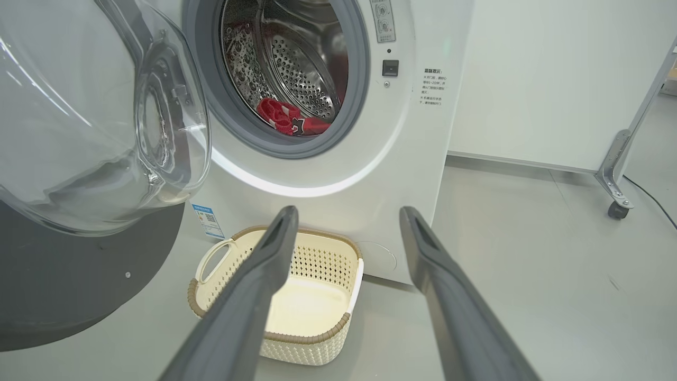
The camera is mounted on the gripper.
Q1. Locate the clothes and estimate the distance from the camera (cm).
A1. (285, 117), 53.8 cm

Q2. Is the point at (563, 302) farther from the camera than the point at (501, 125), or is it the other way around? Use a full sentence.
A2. Of the point at (563, 302) and the point at (501, 125), the more remote from the camera is the point at (501, 125).

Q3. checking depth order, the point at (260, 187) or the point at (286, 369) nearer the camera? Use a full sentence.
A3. Comparing how far the point at (260, 187) and the point at (286, 369) are from the camera, the nearer is the point at (286, 369).

